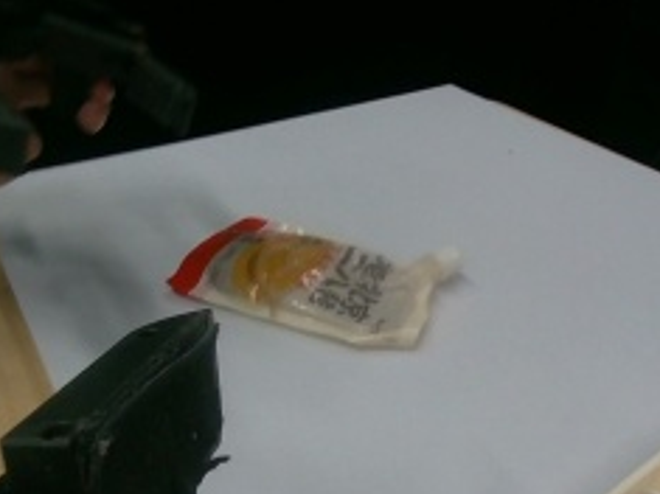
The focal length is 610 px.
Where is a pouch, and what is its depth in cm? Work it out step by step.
Location: (318, 282)
Edge pixels: (184, 261), (430, 303)
Apparent span = √((430 − 184)² + (303 − 261)²) = 250 px
Physical span ≈ 16.1 cm
Depth = focal length × physical span ÷ apparent span = 610 × 16.1 ÷ 250 = 39.3 cm
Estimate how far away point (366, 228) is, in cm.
45.1
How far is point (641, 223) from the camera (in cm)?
47.2
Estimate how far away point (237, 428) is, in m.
0.296
